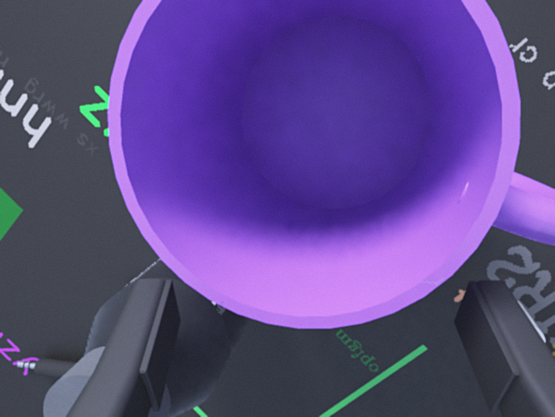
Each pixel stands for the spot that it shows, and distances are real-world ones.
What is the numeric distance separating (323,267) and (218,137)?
0.207 feet

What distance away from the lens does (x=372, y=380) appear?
20.8 cm

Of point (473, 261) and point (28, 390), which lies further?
point (28, 390)

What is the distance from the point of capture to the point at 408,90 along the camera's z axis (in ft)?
0.548

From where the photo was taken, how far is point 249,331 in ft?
0.704

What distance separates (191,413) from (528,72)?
0.231 metres

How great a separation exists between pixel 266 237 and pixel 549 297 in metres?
0.129

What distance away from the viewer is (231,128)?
0.555ft

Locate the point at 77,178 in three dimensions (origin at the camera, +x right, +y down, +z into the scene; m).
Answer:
(-0.100, -0.015, 0.212)

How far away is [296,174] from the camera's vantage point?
185mm

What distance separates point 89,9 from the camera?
0.619 feet

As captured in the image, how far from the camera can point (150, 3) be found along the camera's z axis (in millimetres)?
85

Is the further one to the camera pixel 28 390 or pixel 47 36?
pixel 28 390

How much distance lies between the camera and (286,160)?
18.4 cm

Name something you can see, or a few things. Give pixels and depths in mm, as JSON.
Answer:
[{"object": "mug", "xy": [319, 149], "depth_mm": 180}, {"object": "plug", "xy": [48, 367], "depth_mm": 238}]

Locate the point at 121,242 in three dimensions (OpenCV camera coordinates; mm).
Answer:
(-79, 17, 216)

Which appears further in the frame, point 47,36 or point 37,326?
point 37,326

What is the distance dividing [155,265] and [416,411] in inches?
5.73
